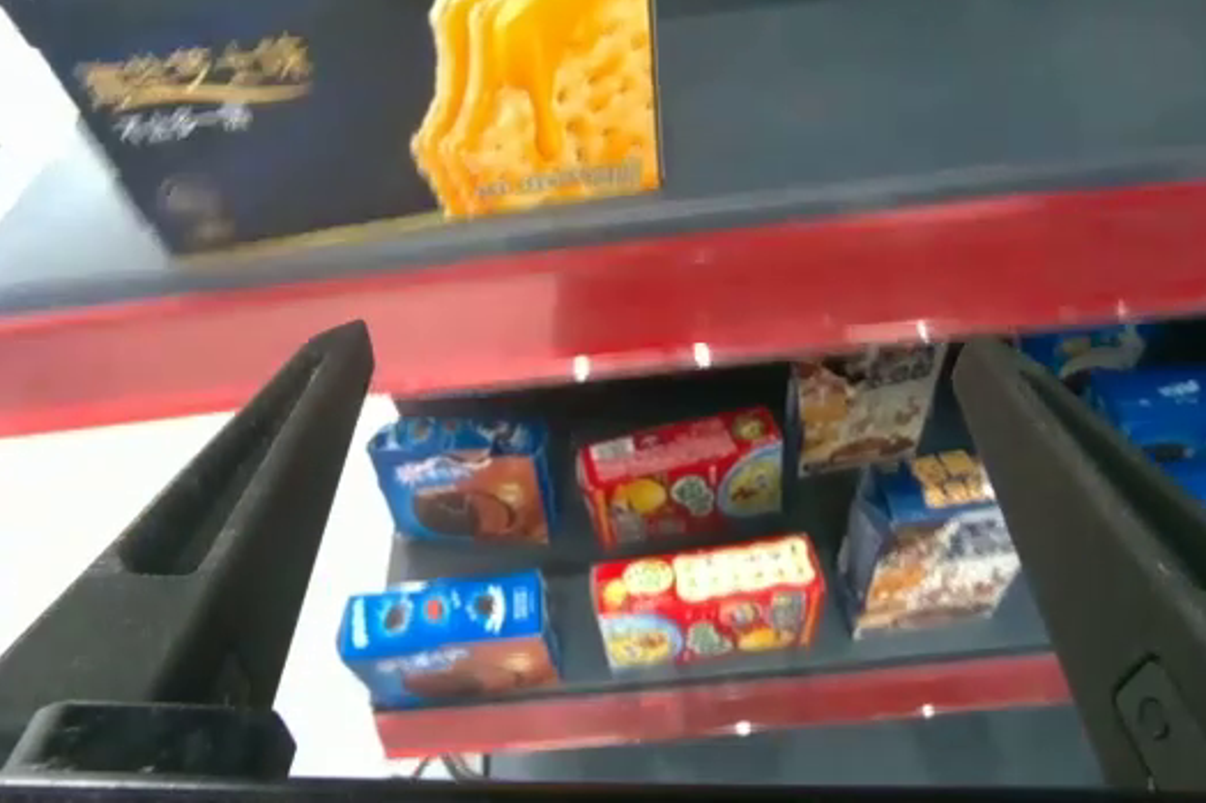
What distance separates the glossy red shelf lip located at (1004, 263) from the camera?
230 millimeters
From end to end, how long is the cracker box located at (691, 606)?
140 millimeters
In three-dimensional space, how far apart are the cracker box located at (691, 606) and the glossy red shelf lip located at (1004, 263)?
299 millimeters
